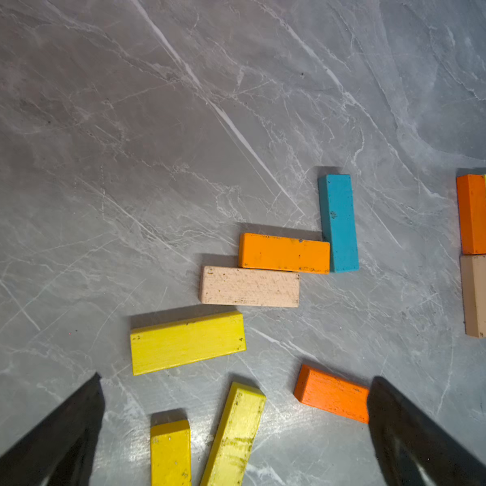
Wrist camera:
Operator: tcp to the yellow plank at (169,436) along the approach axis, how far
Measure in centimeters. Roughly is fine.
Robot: 6 centimeters forward.
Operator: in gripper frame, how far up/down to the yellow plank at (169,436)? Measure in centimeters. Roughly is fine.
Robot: It's 13 centimeters down.
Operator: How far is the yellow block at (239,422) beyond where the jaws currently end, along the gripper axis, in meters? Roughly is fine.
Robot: Close to 0.07 meters.
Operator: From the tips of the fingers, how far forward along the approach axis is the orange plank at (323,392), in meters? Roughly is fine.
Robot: The orange plank at (323,392): 0.10 meters.
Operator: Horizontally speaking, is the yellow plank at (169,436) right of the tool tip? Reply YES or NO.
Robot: NO
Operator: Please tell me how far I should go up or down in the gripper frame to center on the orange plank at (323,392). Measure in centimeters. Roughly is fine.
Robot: Shift 14 centimeters down.
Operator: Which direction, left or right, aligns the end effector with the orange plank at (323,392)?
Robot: The answer is right.
